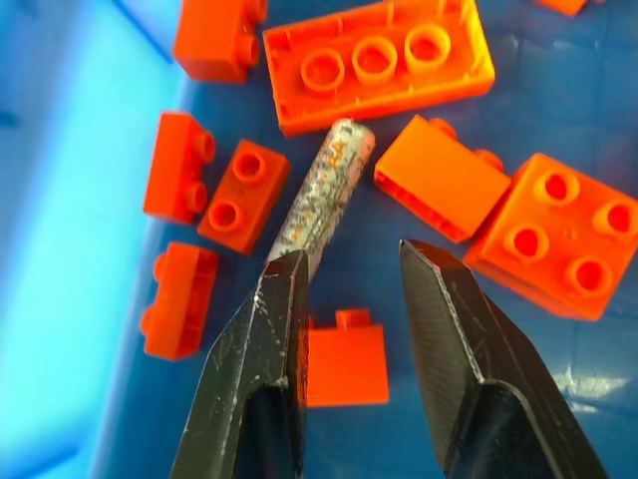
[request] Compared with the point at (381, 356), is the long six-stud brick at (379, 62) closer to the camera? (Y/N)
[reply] N
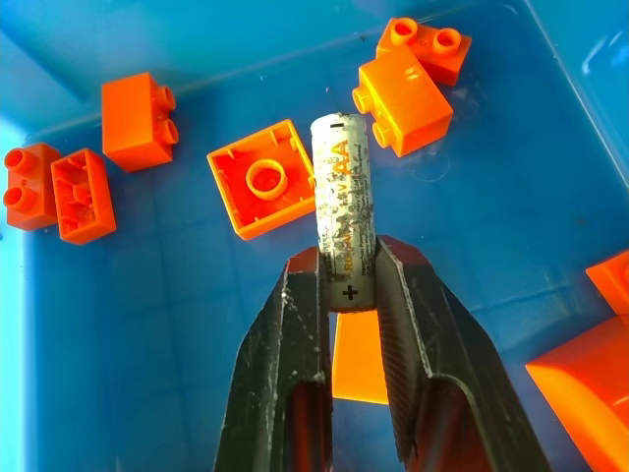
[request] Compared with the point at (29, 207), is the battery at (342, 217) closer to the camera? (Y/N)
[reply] Y
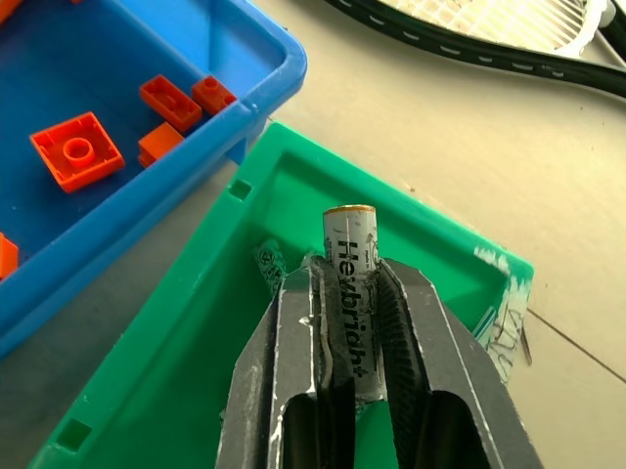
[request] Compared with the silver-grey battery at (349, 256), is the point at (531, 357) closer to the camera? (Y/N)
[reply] N
